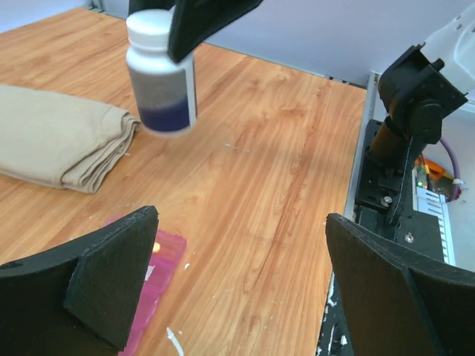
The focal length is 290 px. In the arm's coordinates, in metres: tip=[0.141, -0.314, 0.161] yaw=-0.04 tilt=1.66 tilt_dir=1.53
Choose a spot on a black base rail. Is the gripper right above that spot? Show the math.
Black base rail: at (373, 188)
Where the gripper would land: (225, 321)
Gap right in the image ≈ 0.183 m
Gap up in the image ≈ 0.170 m
Image right, in the arm's axes = (cos(yaw), sin(yaw)) = (cos(-0.04), sin(-0.04)) = (0.999, -0.040)
Image up, in the arm's axes = (-sin(yaw), cos(yaw)) = (0.040, 0.999)
Move = gap right × image right + gap up × image up = 0.183 × (0.999, -0.040) + 0.170 × (0.040, 0.999) = (0.190, 0.163) m
Goal = tip + move = (0.141, -0.314) + (0.190, 0.163) = (0.331, -0.151) m
Distance to move = √(0.190² + 0.163²) = 0.250 m
Lined up (within 0.02 m)? 0.250 ≥ 0.02, so no
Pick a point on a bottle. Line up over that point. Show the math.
Bottle: at (161, 82)
Where the gripper would land: (225, 321)
Gap right in the image ≈ -0.061 m
Gap up in the image ≈ 0.107 m
Image right, in the arm's axes = (cos(yaw), sin(yaw)) = (cos(-0.04), sin(-0.04)) = (0.999, -0.040)
Image up, in the arm's axes = (-sin(yaw), cos(yaw)) = (0.040, 0.999)
Move = gap right × image right + gap up × image up = -0.061 × (0.999, -0.040) + 0.107 × (0.040, 0.999) = (-0.057, 0.109) m
Goal = tip + move = (0.141, -0.314) + (-0.057, 0.109) = (0.084, -0.205) m
Distance to move = √((-0.057)² + 0.109²) = 0.123 m
Lined up already (within 0.02 m)? 0.123 ≥ 0.02, so no
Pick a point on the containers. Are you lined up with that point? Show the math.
Containers: at (159, 262)
Where the gripper would land: (225, 321)
Gap right in the image ≈ -0.063 m
Gap up in the image ≈ 0.039 m
Image right, in the arm's axes = (cos(yaw), sin(yaw)) = (cos(-0.04), sin(-0.04)) = (0.999, -0.040)
Image up, in the arm's axes = (-sin(yaw), cos(yaw)) = (0.040, 0.999)
Move = gap right × image right + gap up × image up = -0.063 × (0.999, -0.040) + 0.039 × (0.040, 0.999) = (-0.061, 0.041) m
Goal = tip + move = (0.141, -0.314) + (-0.061, 0.041) = (0.080, -0.273) m
Distance to move = √((-0.061)² + 0.041²) = 0.073 m
Lined up (within 0.02 m)? 0.073 ≥ 0.02, so no
